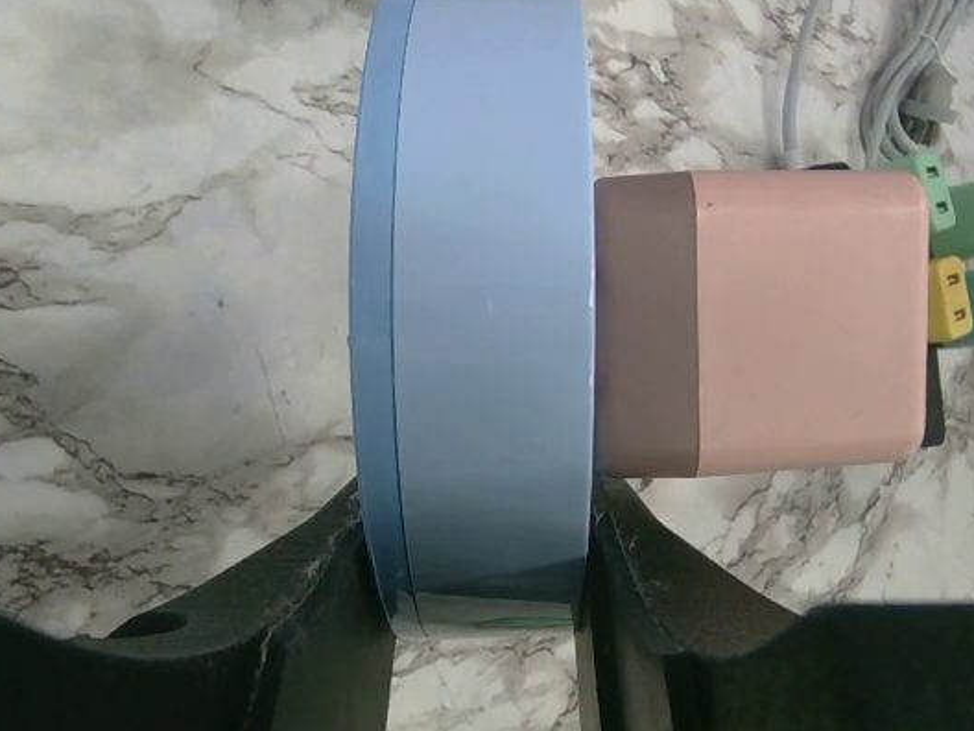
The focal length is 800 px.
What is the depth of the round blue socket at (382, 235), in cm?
10.5
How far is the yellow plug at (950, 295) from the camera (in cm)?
39.5
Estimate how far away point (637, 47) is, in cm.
37.6
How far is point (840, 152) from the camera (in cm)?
49.1
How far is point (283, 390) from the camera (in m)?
0.247
